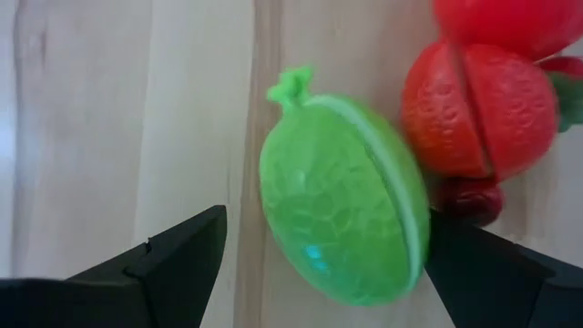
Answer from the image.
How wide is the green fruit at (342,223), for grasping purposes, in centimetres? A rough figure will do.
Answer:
5
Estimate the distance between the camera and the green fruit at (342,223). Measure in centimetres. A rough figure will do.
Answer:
9
